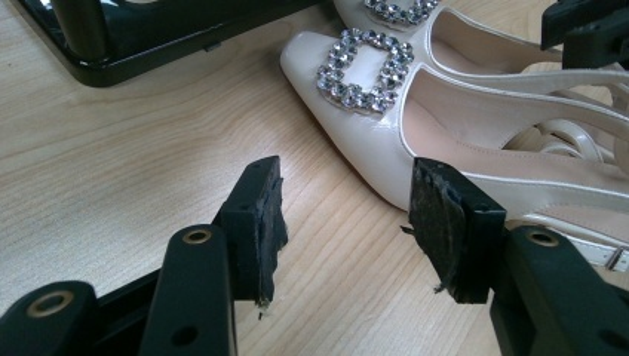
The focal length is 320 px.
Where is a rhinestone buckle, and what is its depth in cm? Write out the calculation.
Pixel: (373, 101)
Endpoints: (329, 56), (400, 86)
Size in pixels = sqrt((400 - 329)^2 + (86 - 56)^2) = 77 px
True size: about 4.0 cm
Distance from the camera = focal length * true size / size in pixels = 320 * 4.0 / 77 = 16.6 cm
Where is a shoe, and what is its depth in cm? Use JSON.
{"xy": [442, 119], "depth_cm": 20.8}
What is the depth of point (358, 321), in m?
0.16
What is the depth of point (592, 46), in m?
0.16
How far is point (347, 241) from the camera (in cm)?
17.1
